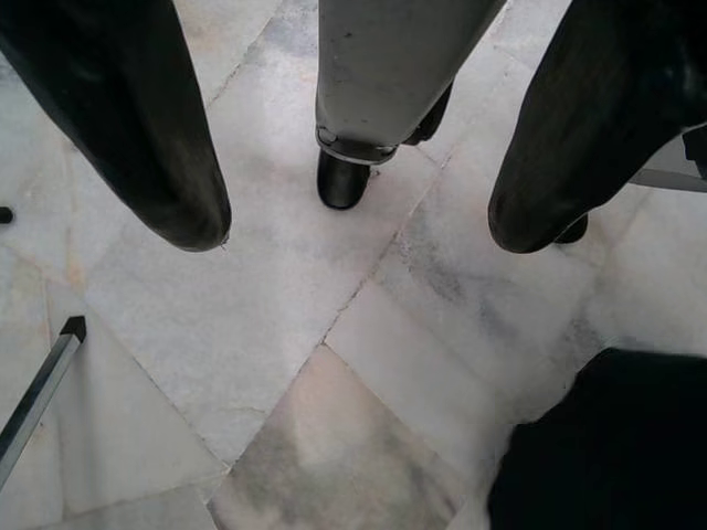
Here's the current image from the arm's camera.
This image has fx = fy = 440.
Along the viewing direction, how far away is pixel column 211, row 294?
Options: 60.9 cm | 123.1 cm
60.9 cm
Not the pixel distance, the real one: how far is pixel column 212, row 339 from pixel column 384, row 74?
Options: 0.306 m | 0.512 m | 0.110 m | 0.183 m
0.512 m
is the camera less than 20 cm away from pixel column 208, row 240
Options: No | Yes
Yes
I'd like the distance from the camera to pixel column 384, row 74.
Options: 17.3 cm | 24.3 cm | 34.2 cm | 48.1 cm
17.3 cm
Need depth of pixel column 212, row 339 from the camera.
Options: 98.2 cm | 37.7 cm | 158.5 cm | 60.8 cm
60.8 cm
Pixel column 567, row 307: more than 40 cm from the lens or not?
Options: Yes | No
Yes
